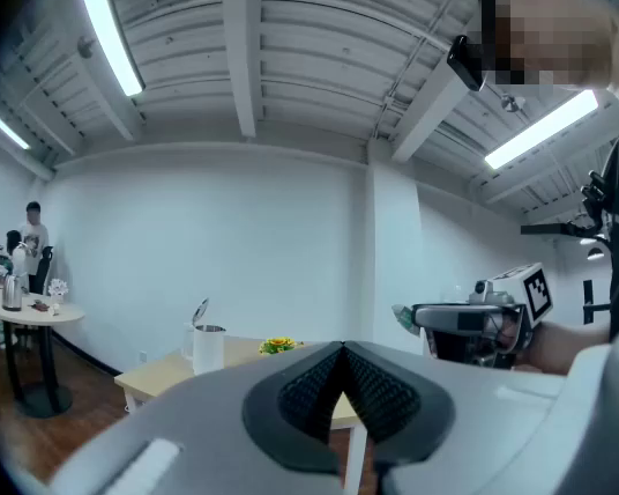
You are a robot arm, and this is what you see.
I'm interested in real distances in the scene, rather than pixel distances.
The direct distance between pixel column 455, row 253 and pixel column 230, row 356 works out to 7.6 ft.
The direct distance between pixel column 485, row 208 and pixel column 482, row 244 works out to 1.9 ft.
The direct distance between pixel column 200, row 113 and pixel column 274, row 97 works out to 3.0 ft.
